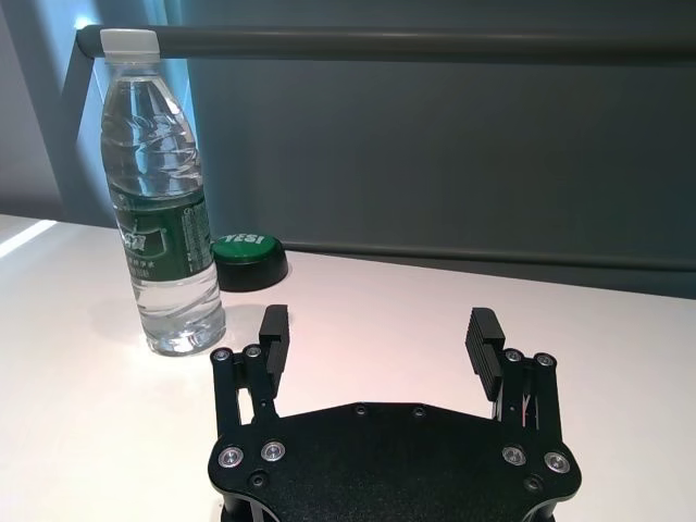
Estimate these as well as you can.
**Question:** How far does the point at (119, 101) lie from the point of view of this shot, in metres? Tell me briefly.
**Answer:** 0.251 m or so.

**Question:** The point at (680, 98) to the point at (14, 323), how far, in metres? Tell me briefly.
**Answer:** roughly 1.066 m

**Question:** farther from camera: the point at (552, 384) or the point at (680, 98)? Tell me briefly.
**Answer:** Looks like the point at (680, 98).

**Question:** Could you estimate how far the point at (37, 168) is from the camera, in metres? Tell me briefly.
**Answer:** That's 0.609 m.

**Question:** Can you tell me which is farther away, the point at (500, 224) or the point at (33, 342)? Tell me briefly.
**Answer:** Farther: the point at (500, 224)

